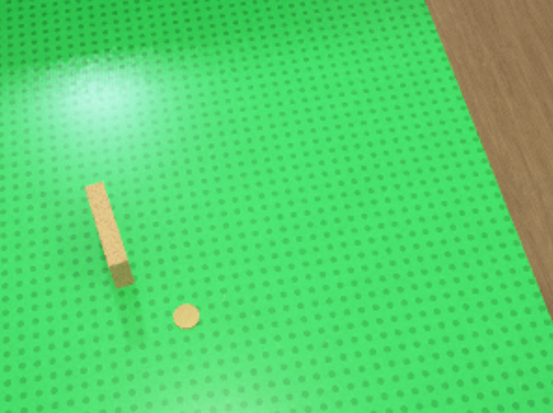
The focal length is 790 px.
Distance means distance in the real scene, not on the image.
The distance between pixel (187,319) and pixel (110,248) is 8.7 centimeters.
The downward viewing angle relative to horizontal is 61°.
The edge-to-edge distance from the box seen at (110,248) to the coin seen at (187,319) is 4.3 centimeters.
